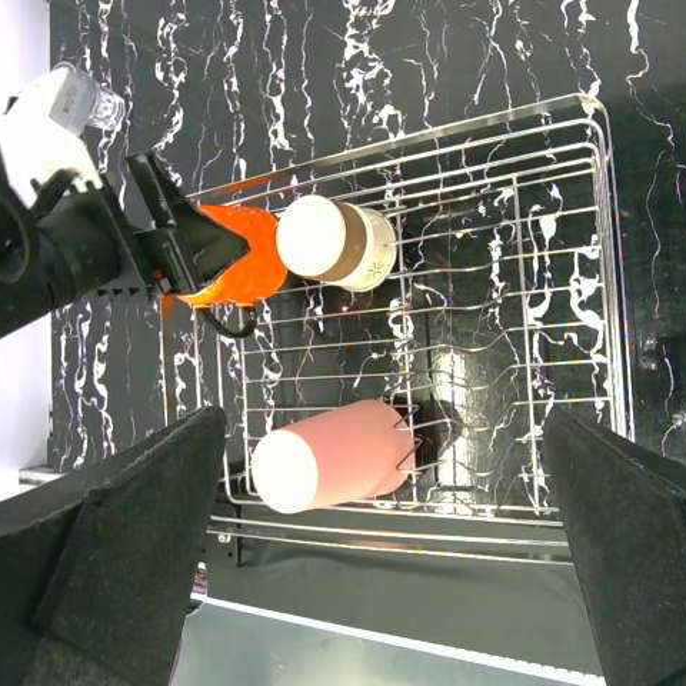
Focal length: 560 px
how far r the fingers from the pink tumbler
Round it. Tell me briefly.
Distance from the fingertips to the pink tumbler: 28 cm.
How far away from the fingertips is the dish rack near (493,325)? Round it. Tell me briefly.
The dish rack lies roughly 36 cm from the fingertips.
